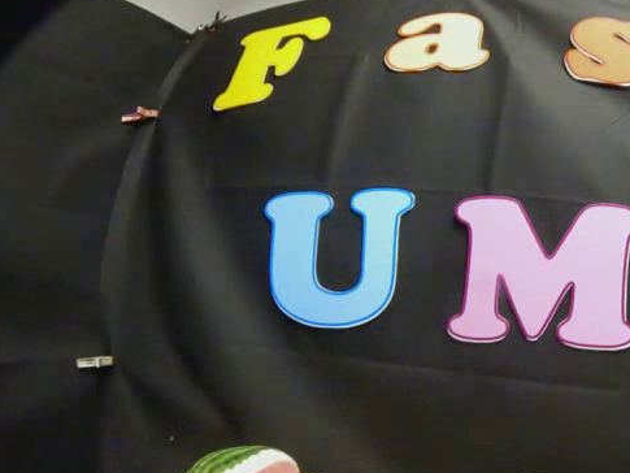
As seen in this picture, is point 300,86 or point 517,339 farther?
point 300,86

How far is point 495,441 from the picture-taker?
692mm

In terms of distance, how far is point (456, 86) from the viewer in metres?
0.89

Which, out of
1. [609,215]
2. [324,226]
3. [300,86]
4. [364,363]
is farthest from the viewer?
[300,86]

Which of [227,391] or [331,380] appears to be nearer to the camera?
[331,380]

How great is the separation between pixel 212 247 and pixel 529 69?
0.86m

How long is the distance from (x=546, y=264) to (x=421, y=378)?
1.190ft

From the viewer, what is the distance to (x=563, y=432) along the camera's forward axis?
63.4 cm

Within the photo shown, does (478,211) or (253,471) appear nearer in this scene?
(253,471)

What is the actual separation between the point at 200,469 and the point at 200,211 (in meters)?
0.70

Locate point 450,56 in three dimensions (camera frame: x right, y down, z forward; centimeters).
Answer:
(25.6, -50.9, 92.7)

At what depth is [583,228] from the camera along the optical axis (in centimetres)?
70.3

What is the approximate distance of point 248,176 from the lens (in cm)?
106.2

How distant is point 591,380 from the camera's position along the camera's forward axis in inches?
24.94

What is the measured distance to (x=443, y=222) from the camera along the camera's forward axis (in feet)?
2.72

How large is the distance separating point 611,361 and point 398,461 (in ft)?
1.69

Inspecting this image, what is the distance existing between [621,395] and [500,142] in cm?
65.4

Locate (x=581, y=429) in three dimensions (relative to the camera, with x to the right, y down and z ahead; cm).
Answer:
(49.3, 42.7, 61.9)

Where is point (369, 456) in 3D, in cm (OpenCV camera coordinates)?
(8.1, 52.9, 80.3)

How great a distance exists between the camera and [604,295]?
2.159ft

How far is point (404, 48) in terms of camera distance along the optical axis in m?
0.98

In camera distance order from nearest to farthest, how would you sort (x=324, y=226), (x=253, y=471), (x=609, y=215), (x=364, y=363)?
(x=253, y=471) < (x=609, y=215) < (x=364, y=363) < (x=324, y=226)

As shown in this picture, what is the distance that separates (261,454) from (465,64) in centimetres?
100.4
